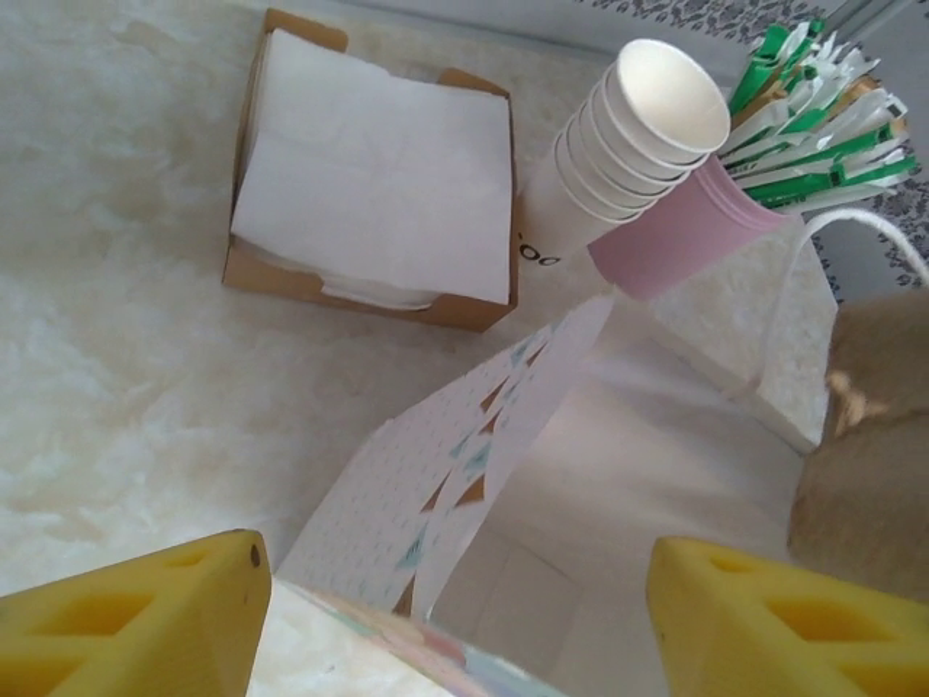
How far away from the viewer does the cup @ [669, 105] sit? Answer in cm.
About 37.2 centimetres
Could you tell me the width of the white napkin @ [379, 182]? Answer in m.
About 0.193 metres
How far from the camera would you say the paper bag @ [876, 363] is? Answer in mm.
About 109 millimetres
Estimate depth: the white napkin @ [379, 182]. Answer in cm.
About 42.5 centimetres
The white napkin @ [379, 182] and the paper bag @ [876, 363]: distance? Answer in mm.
About 368 millimetres
